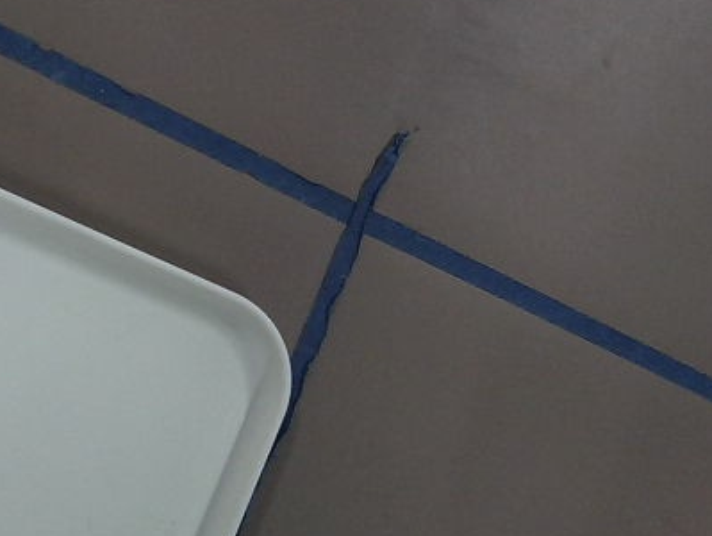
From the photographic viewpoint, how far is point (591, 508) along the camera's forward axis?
36.4cm

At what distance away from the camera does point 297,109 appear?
32.2 centimetres

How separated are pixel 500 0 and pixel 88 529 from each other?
0.871 ft

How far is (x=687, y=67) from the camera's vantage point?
391 millimetres

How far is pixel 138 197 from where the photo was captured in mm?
298

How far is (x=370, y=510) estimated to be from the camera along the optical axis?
0.33 metres

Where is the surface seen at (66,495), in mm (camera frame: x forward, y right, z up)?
(282, -101, -80)

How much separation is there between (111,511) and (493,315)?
170 millimetres

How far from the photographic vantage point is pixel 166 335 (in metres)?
0.30

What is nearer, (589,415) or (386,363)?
(386,363)

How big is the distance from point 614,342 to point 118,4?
24.7 cm

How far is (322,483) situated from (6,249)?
0.15m

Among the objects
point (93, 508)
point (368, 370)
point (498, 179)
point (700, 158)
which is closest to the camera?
point (93, 508)

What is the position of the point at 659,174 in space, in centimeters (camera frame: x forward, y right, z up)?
(38.3, 13.4, 4.1)

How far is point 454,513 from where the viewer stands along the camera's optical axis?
0.34 m

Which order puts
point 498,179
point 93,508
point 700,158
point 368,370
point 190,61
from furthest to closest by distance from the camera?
1. point 700,158
2. point 498,179
3. point 368,370
4. point 190,61
5. point 93,508

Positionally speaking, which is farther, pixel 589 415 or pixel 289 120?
pixel 589 415

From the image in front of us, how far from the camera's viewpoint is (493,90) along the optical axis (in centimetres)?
35.4

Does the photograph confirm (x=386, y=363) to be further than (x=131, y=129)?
Yes

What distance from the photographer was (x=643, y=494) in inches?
14.72

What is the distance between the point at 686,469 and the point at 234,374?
213 mm

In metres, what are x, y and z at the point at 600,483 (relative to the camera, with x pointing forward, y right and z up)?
(0.366, 0.105, -0.093)

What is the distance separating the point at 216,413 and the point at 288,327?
43 millimetres
